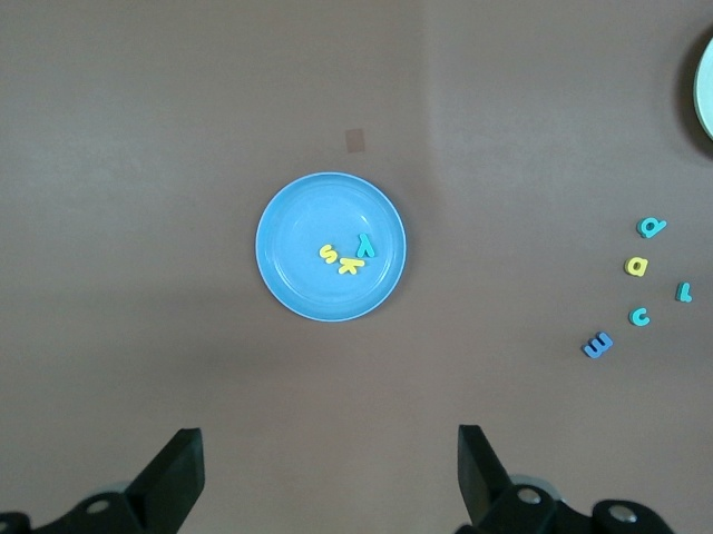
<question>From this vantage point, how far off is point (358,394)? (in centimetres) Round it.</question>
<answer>62</answer>
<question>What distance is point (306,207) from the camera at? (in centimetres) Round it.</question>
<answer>58</answer>
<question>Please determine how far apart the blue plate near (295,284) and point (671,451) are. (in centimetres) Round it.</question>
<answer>60</answer>
